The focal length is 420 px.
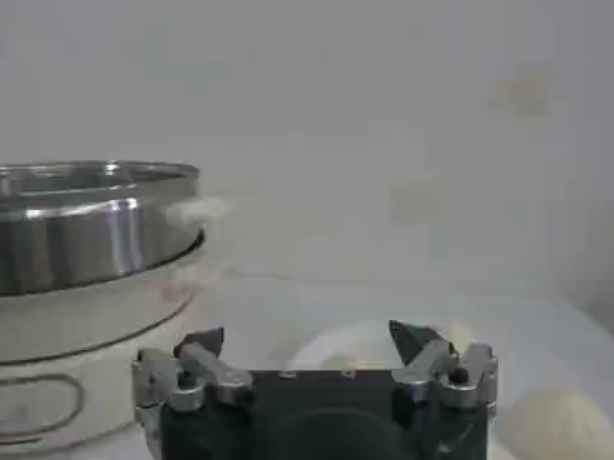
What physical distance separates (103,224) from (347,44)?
48.5 cm

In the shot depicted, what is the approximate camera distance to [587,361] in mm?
518

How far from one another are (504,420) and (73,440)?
396mm

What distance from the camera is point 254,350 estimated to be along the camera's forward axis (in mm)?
526

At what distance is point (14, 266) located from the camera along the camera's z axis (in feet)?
0.936

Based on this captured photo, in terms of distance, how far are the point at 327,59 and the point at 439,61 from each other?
0.169 meters

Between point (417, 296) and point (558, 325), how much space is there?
20.2 cm

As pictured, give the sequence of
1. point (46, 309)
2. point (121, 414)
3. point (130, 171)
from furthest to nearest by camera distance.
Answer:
point (130, 171), point (121, 414), point (46, 309)

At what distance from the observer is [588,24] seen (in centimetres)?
59.4

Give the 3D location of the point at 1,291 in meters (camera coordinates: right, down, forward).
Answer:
(-0.220, 0.044, 0.286)

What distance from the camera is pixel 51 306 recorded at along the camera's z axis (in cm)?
30.2

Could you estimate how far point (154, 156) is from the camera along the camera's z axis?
72.4cm

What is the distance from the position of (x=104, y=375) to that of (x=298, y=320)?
30.6cm

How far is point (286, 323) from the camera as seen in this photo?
59.3cm

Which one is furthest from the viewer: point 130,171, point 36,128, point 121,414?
point 36,128

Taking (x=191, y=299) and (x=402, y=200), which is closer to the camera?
(x=191, y=299)

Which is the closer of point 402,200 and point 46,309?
point 46,309

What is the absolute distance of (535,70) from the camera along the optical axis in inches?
24.16

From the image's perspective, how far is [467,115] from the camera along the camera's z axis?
638 millimetres

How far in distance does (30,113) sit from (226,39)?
40.1 centimetres

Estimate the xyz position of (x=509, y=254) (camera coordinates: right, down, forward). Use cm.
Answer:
(32.4, 3.9, 67.3)

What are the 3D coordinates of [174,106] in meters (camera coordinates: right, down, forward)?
(-0.227, -0.210, 0.702)

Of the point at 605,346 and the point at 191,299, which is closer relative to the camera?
the point at 191,299
